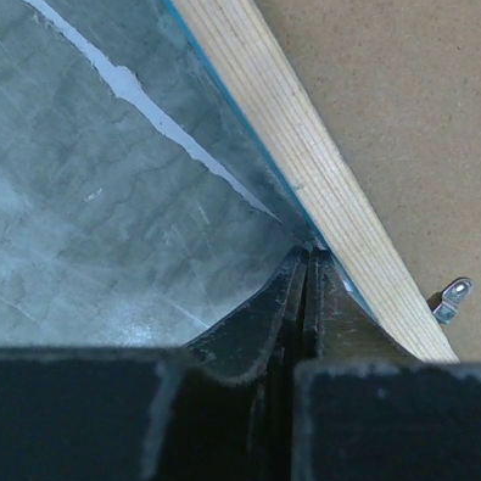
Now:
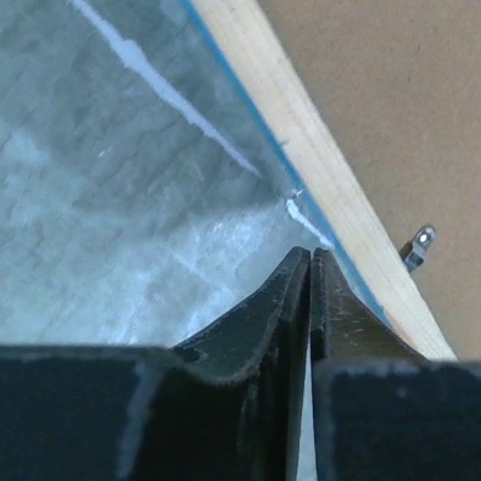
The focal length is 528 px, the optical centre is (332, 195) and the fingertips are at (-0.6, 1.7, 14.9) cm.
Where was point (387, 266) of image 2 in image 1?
[415, 320]
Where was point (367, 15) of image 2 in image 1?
[401, 40]
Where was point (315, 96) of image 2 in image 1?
[335, 134]
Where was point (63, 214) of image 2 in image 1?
[48, 266]
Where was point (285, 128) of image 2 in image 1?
[299, 169]
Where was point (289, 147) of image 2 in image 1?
[304, 192]
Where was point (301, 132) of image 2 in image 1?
[318, 174]
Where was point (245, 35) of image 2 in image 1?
[253, 62]
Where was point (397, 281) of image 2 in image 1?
[426, 336]
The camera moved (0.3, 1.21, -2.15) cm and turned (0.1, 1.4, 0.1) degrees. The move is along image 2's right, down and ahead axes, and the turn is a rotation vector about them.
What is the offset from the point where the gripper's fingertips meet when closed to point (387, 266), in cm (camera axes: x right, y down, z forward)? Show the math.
In image 1: (415, 320)
Lens distortion: small
Corrected for the turn = (415, 320) rotated by (-0.1, -1.4, -0.1) degrees = (402, 320)
Shift in y = 320 − 266 = 54 px
Pixels from centre = 320 − 195 = 125 px
Depth = (focal length × move down − pixels from centre × move ahead) / shift = (528 × 1.21 − 125 × (-2.15)) / 54 = (638.88 − (-268.75)) / 54 = 907.63 / 54 = 16.8 cm
Right of the camera = (x − centre x) × depth / focal length = (387 − 332) × 16.8 / 528 = 1.8 cm
Down from the camera = (y − centre y) × depth / focal length = (266 − 195) × 16.8 / 528 = 2.3 cm
Offset = (right, down, depth) − fingertips = (1.8, 2.3, 16.8) − (-0.6, 1.7, 14.9) = (2.4, 0.6, 1.9) cm
Between the fingers? maybe
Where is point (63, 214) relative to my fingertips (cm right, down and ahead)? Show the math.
In image 1: (48, 266)
Lens distortion: small
Corrected for the turn = (48, 266) rotated by (-0.1, -1.4, -0.1) degrees = (31, 268)
Shift in y = 268 − 214 = 54 px
Pixels from centre = 268 − 195 = 73 px
Depth = (focal length × move down − pixels from centre × move ahead) / shift = (528 × 1.21 − 73 × (-2.15)) / 54 = (638.88 − (-156.95)) / 54 = 795.83 / 54 = 14.7 cm
Right of the camera = (x − centre x) × depth / focal length = (63 − 332) × 14.7 / 528 = -7.5 cm
Down from the camera = (y − centre y) × depth / focal length = (214 − 195) × 14.7 / 528 = 0.5 cm
Offset = (right, down, depth) − fingertips = (-7.5, 0.5, 14.7) − (-0.6, 1.7, 14.9) = (-6.9, -1.2, -0.2) cm
Between the fingers? no
